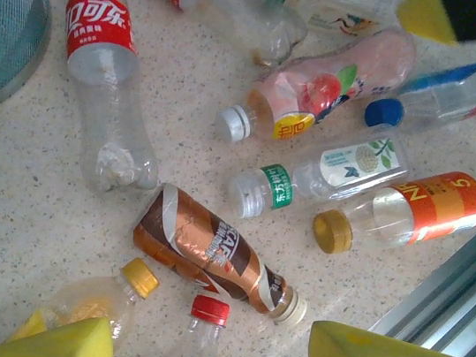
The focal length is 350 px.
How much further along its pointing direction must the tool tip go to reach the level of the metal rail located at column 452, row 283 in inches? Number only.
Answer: 8.9
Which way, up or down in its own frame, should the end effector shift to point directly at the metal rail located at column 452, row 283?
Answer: down
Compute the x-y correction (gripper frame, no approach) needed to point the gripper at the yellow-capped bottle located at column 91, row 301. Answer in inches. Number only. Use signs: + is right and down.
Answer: -3.7, 4.5
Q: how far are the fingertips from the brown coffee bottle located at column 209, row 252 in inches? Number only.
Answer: 6.7
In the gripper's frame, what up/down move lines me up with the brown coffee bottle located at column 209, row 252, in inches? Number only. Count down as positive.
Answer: 3.0
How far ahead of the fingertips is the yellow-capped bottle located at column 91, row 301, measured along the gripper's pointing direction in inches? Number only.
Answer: 5.5
